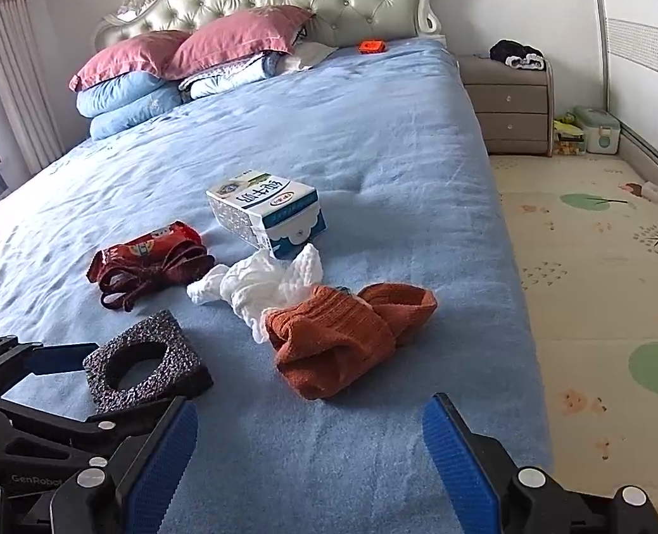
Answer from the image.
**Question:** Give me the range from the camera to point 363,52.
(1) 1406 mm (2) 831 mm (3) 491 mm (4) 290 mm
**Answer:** 1

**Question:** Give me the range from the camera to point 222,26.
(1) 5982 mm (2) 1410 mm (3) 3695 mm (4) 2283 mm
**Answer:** 2

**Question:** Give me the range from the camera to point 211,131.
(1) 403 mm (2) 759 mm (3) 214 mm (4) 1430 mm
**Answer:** 2

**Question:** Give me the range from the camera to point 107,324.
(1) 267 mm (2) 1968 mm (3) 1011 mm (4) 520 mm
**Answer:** 1

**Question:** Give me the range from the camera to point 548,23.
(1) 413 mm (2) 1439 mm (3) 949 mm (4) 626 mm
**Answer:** 2

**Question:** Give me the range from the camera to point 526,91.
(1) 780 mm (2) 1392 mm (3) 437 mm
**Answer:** 2

